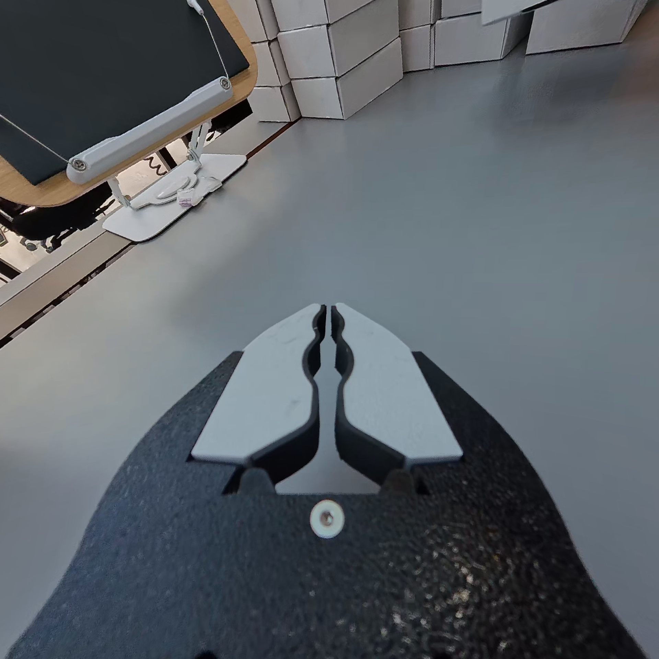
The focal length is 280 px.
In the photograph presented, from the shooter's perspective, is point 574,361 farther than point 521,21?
No

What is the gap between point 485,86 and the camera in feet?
1.254

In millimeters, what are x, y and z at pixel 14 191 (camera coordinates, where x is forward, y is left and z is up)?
(270, 307, 135)

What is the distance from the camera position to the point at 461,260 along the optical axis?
218 millimetres

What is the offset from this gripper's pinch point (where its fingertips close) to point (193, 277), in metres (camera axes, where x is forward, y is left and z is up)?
(0.160, 0.149, 0.046)

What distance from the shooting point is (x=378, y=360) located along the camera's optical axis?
9.0 cm

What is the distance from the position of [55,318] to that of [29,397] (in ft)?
0.367

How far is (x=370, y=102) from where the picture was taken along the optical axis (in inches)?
18.15

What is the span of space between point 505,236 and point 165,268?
0.353 meters

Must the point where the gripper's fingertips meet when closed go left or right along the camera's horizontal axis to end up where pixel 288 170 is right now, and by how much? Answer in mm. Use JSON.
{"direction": "left", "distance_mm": 59}

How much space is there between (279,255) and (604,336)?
0.256 meters

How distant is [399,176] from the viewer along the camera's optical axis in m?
0.311

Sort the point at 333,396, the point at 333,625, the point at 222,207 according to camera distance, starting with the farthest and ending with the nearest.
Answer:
the point at 222,207
the point at 333,396
the point at 333,625

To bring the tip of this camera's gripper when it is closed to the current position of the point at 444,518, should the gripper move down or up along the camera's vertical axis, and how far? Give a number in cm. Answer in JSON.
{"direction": "down", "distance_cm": 4.4}

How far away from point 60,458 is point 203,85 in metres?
0.414

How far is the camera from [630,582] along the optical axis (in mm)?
106

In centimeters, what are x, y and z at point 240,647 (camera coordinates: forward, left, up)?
(3.7, 1.2, -4.2)

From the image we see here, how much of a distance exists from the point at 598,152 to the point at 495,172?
82 mm

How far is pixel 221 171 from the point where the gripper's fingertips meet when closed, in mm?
430

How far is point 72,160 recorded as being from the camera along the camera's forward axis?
0.901 ft

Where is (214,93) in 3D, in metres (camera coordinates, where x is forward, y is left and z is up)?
(0.327, 0.136, 0.279)

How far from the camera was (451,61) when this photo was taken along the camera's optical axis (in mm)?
447

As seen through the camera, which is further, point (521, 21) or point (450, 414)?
point (521, 21)

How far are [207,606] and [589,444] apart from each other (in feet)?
0.560

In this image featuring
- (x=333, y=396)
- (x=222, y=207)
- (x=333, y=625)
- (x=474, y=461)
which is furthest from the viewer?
(x=222, y=207)

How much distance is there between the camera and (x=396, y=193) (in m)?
0.293

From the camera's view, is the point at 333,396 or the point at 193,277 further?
the point at 193,277
